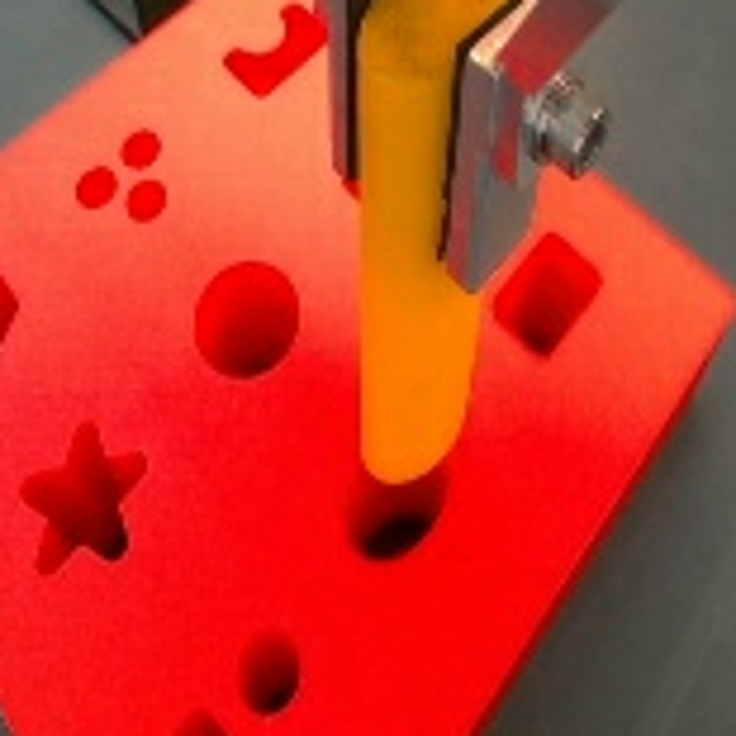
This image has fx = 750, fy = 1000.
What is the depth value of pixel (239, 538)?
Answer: Roughly 21.8 centimetres from the viewpoint.
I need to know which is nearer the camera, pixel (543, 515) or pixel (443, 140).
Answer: Going with pixel (443, 140).
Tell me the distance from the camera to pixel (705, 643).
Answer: That's 25.3 centimetres.
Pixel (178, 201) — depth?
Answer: Pixel (178, 201) sits about 26.9 centimetres away.
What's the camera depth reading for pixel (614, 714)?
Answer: The camera is 24.4 centimetres from pixel (614, 714).
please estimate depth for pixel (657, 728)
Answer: It's about 24.3 centimetres away.
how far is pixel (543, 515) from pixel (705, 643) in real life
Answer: Roughly 8.1 centimetres in a straight line.
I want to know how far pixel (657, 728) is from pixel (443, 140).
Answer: 18.5 centimetres
